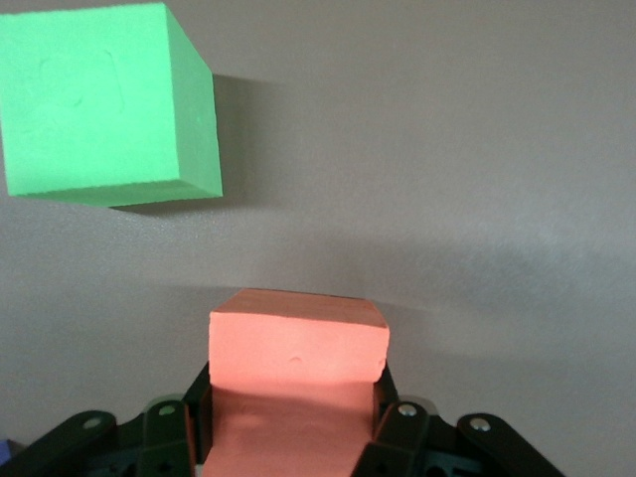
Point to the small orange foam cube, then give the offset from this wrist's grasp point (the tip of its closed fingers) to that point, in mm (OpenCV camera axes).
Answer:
[296, 359], offset (2, -22, -33)

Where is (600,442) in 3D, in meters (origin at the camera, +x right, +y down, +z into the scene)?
(0.141, 0.101, 0.193)

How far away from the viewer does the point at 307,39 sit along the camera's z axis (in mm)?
187

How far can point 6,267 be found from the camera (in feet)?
0.62

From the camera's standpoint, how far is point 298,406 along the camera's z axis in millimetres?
134

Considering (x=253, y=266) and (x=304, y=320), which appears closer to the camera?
(x=304, y=320)

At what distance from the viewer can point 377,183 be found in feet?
0.62

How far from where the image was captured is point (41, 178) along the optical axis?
128 millimetres

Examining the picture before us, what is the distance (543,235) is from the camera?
19.0 centimetres

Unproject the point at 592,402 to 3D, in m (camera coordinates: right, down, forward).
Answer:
(0.137, 0.081, 0.192)

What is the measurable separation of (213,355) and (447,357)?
11.8 centimetres

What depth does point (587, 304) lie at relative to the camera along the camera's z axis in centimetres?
19.1

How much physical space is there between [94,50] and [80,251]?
0.10m

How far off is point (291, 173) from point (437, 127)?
0.07 meters

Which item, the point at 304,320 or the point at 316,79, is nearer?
the point at 304,320

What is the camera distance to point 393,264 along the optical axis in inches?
7.50

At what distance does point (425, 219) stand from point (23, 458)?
17.0cm

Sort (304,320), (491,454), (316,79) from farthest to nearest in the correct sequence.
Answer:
(316,79)
(304,320)
(491,454)
